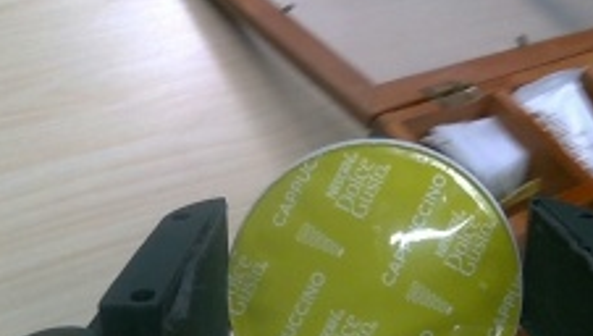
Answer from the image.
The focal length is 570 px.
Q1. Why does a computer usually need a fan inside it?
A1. A fan moves hot air away from the parts so they don't overheat.

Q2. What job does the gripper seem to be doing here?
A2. Picking up or moving a coffee capsule

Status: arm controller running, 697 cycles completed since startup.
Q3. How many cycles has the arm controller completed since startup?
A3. The arm controller has completed 697 cycles since startup.

Q4. Which sits in front relative to the camera, the spot at (442, 11) or the coffee capsule at pixel (373, 287)?
A4. The coffee capsule at pixel (373, 287).

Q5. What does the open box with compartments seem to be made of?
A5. Brown wood

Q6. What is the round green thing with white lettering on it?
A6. It's a Nescafé Dolce Gusto cappuccino capsule.

